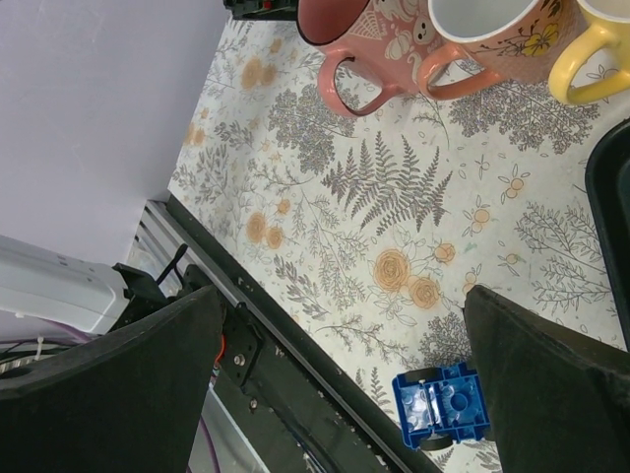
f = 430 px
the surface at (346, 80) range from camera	46.8 centimeters
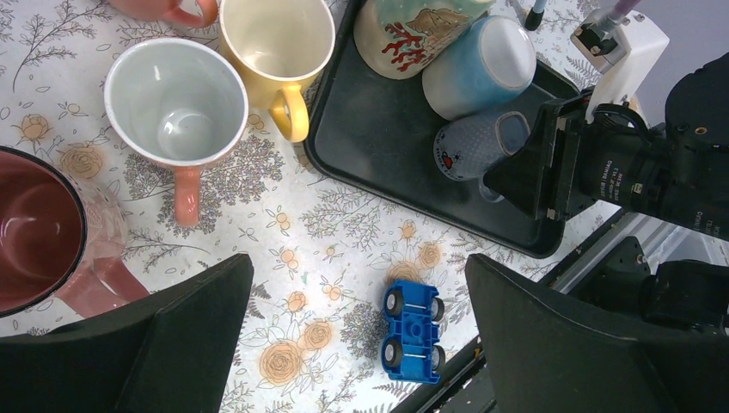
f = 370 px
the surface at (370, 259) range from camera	38.5 centimeters
